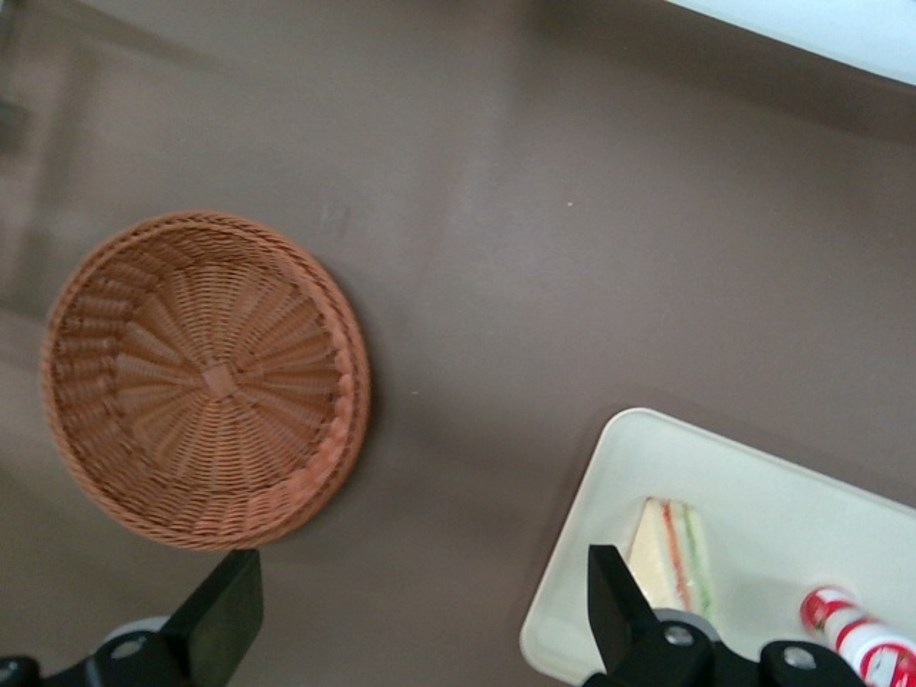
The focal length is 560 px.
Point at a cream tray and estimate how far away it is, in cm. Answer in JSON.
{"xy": [773, 501], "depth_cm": 50.2}
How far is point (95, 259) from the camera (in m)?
0.475
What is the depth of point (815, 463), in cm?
50.0
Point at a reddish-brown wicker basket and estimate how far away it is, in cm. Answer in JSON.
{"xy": [201, 378], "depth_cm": 52.2}
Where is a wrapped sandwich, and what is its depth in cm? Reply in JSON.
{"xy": [673, 550], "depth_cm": 49.5}
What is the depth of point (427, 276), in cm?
51.4
